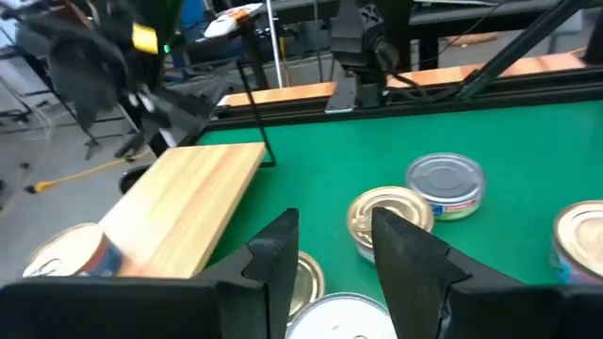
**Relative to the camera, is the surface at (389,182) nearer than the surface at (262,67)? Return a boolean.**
true

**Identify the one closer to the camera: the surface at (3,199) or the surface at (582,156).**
the surface at (582,156)

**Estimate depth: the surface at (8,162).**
about 3.1 m

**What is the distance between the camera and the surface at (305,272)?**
about 0.3 m

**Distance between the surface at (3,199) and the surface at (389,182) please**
about 3.4 m

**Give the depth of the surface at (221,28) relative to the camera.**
about 1.8 m

